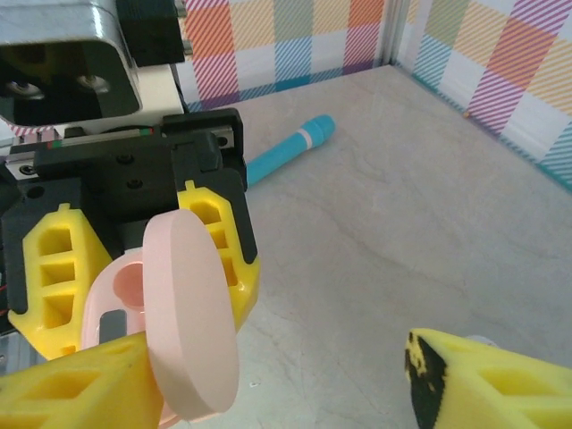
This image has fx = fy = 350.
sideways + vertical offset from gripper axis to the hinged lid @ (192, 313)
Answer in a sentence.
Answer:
Before approaching the hinged lid @ (192, 313), the arm must first move 0.022 m left and 0.016 m up.
